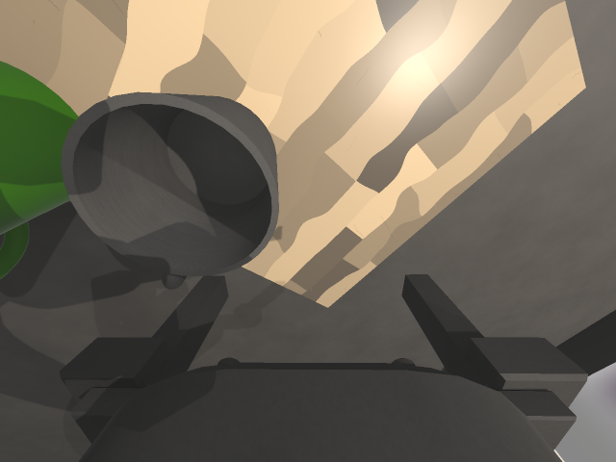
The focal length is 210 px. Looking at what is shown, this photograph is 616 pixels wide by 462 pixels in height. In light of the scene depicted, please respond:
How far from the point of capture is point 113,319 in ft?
0.710

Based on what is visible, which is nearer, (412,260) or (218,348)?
(412,260)

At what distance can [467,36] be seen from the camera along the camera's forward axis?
5.20 inches

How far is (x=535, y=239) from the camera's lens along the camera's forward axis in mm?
240

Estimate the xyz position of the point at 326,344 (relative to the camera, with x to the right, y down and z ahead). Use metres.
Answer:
(0.026, 0.158, 0.295)

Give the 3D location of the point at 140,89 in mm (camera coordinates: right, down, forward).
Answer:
(-99, -83, 124)

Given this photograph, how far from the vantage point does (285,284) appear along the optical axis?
8.78 inches

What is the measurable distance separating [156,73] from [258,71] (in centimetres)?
5.8

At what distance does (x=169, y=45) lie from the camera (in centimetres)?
11.6

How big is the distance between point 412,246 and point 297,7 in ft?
0.683

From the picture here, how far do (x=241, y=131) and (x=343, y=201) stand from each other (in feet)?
0.399

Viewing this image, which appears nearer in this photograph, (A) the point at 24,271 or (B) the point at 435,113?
(B) the point at 435,113

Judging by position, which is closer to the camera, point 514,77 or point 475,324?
point 514,77

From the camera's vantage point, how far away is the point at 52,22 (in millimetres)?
106

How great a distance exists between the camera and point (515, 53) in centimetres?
14.1

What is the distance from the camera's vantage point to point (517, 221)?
22.2 cm

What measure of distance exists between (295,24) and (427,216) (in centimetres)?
17.9
